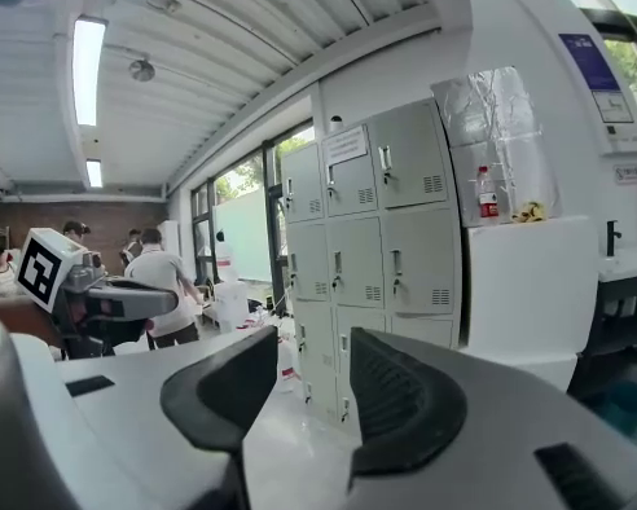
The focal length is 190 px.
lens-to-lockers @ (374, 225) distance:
2.8ft
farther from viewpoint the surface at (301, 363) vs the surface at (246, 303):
the surface at (246, 303)
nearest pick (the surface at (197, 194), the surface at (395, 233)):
the surface at (395, 233)
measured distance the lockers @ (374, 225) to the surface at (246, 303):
6.5ft
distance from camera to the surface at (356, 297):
3.1ft
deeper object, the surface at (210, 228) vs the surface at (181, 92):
the surface at (210, 228)
